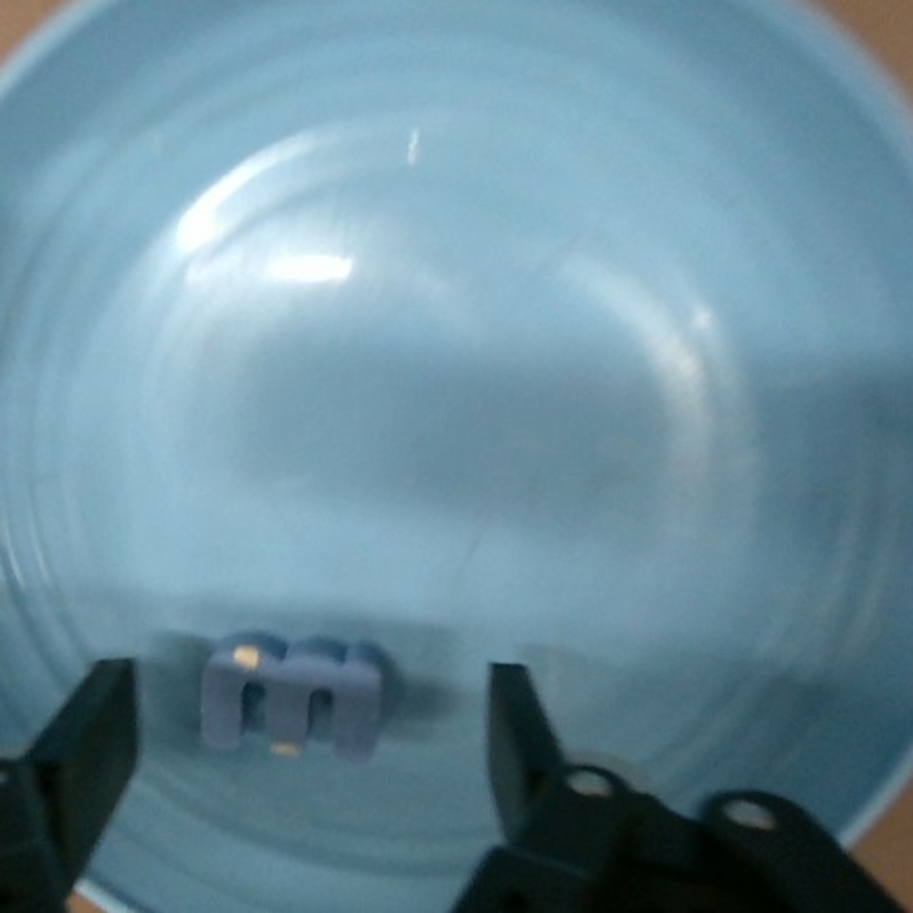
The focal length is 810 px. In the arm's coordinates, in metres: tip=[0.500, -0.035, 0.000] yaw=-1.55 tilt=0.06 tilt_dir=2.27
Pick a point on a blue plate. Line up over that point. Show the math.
Blue plate: pixel (459, 290)
Spot straight below the gripper: (309, 726)
Error right in the picture ≈ 0.032 m
Error up in the picture ≈ 0.086 m
Picture right, in the arm's axes = (cos(yaw), sin(yaw)) = (cos(-1.55), sin(-1.55)) = (0.021, -1.000)
Picture up, in the arm's axes = (-sin(yaw), cos(yaw)) = (1.000, 0.021)
Move = error right × picture right + error up × picture up = 0.032 × (0.021, -1.000) + 0.086 × (1.000, 0.021) = (0.087, -0.030) m
Target = tip + move = (0.500, -0.035) + (0.087, -0.030) = (0.587, -0.065) m
Distance to move = √(0.087² + (-0.030)²) = 0.092 m
Lined up to begin with (within 0.02 m)? 0.092 ≥ 0.02, so no
